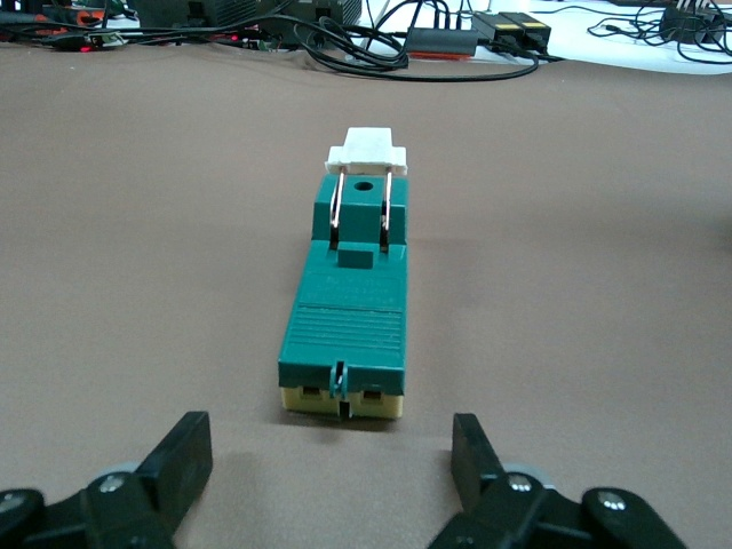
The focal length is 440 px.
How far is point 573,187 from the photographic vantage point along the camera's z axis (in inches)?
11.97

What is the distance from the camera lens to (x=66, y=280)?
0.728 feet

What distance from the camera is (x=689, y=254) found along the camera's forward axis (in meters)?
0.245

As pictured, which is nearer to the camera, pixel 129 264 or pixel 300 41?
pixel 129 264

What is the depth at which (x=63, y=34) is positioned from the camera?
573mm

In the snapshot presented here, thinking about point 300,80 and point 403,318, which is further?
point 300,80

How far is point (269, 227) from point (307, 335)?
12.3 centimetres

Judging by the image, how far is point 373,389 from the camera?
0.493 ft

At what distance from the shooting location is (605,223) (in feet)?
0.883

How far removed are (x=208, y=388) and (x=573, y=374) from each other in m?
0.147

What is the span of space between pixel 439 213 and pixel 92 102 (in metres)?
0.367

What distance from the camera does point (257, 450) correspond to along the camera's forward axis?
15.3 centimetres

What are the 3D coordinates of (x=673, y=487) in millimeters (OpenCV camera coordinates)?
(100, 69, 144)

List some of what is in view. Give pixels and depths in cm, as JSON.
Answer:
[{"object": "load switch", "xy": [350, 308], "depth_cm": 16.7}]

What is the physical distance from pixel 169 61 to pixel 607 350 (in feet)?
1.888

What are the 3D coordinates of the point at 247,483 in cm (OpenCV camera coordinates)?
(-4.0, 6.7, 14.4)

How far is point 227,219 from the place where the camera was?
26.8cm

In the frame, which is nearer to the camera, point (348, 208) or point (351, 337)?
point (351, 337)
